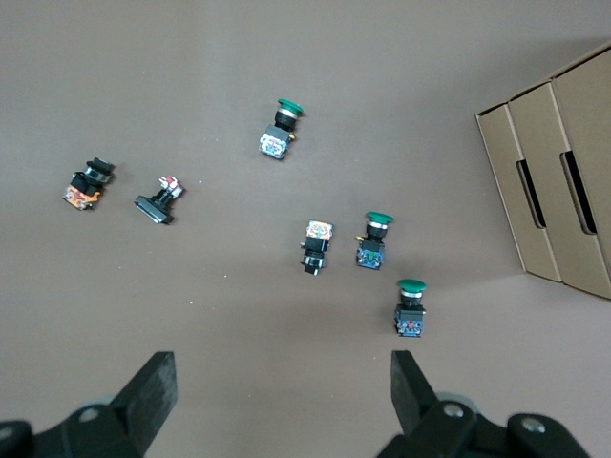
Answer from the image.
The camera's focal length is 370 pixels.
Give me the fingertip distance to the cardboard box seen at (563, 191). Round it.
38 cm
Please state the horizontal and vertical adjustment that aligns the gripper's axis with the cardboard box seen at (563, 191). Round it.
29 cm right, 7 cm up
